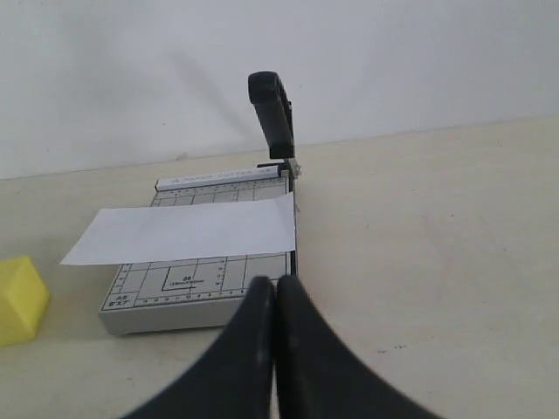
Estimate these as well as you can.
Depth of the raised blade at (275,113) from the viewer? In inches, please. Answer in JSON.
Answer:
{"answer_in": 10.9}
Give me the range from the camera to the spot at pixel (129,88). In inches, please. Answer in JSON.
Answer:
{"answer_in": 25.4}
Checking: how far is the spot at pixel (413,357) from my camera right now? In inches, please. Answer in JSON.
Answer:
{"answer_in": 13.6}
